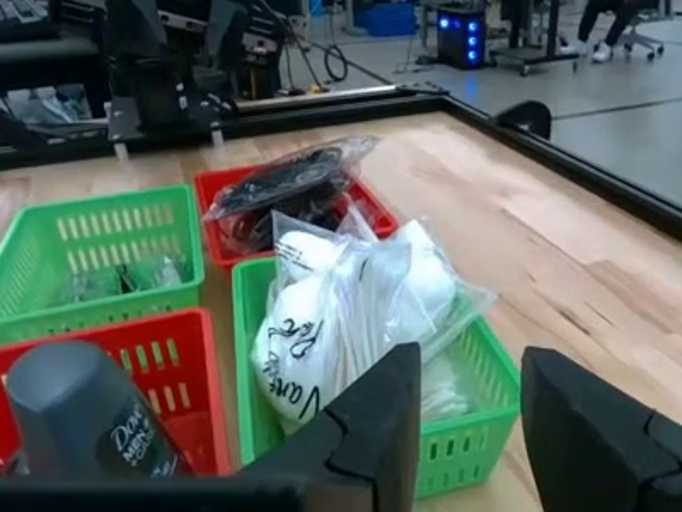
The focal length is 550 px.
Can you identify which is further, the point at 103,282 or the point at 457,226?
the point at 457,226

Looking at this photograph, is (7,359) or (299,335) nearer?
(299,335)

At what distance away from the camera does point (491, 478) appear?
0.245 metres

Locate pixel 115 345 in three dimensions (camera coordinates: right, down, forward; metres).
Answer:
(-0.106, 0.043, 0.278)

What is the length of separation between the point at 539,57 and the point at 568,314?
5.148 meters

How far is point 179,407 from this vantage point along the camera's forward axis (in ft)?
0.970

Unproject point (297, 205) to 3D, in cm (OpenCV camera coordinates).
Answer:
(-2.7, -3.3, 37.5)

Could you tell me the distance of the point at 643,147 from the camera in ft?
10.040

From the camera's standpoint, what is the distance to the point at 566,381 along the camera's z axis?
0.082m

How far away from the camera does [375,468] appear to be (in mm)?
61

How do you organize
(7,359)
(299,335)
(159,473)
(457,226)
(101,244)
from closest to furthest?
(159,473)
(299,335)
(7,359)
(101,244)
(457,226)

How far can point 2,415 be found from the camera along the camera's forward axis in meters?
0.274

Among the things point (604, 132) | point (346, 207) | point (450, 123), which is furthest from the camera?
point (604, 132)

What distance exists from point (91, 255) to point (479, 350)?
1.018 ft

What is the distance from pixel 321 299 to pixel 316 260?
2.6 cm

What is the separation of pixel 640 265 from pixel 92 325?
1.191 feet

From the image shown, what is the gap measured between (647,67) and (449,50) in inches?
70.54

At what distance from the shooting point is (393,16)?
568.1 centimetres

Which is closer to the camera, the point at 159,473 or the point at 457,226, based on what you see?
the point at 159,473

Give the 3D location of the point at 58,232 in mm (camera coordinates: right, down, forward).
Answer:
(-197, -16, 422)

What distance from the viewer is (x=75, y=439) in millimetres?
163

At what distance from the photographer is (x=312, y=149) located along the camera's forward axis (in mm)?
415

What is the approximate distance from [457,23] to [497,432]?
17.756 feet
